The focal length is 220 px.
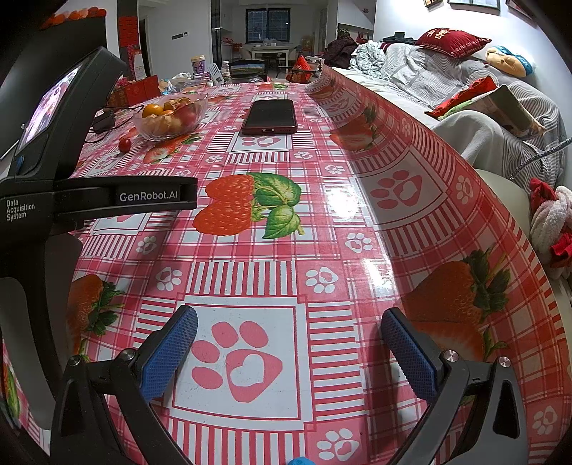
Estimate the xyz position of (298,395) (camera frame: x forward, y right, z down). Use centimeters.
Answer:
(8.6, 0.5, 7.1)

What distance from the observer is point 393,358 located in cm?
9.5

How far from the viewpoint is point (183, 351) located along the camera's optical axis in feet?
0.29

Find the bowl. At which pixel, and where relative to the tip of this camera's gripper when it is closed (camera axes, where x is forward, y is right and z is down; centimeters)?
(172, 131), offset (12.1, -16.5, -19.7)

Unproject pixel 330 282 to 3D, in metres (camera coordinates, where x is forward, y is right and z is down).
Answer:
(0.126, 0.025, 0.022)

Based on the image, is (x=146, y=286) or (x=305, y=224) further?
(x=305, y=224)

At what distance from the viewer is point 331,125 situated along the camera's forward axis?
10.96 inches

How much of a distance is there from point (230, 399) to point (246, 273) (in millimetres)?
73

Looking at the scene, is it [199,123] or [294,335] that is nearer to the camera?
[294,335]

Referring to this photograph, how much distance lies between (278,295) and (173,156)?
0.22 meters

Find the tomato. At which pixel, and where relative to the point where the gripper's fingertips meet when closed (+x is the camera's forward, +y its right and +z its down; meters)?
[124,145], offset (0.113, -0.250, -0.188)

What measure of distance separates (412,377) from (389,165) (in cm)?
17.7

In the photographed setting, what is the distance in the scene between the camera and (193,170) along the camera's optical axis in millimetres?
204

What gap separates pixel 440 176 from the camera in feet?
0.41

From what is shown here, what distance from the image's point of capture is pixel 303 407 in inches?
3.21

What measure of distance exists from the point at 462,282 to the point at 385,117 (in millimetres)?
192

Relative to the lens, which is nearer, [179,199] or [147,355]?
[147,355]

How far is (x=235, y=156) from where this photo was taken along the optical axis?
0.726ft

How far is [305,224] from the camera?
155 millimetres
